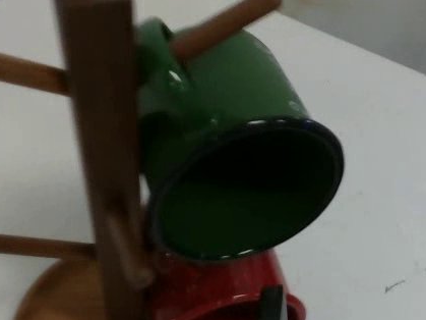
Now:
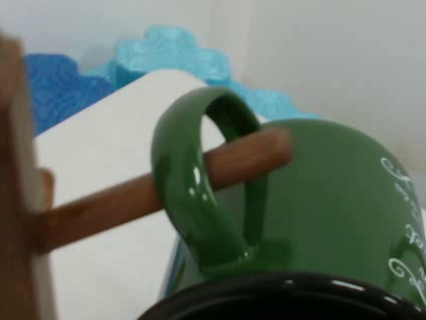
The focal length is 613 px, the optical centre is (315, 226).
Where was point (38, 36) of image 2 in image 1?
out of view
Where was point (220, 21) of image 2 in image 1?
out of view
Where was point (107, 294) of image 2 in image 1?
hidden
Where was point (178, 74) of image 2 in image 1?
out of view
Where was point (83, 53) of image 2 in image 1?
out of view
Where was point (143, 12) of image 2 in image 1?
out of view
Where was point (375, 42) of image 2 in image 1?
out of view
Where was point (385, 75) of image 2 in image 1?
out of view
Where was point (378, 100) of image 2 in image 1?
out of view
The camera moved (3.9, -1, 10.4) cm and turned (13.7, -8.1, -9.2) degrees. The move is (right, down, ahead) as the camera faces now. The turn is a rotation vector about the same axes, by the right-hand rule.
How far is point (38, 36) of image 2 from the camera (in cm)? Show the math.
Match in image 1: out of view, so can't triangulate
Depth by eye ≈ 67.5 cm
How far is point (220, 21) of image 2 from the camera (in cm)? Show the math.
Match in image 1: out of view, so can't triangulate
Depth by eye ≈ 93.6 cm
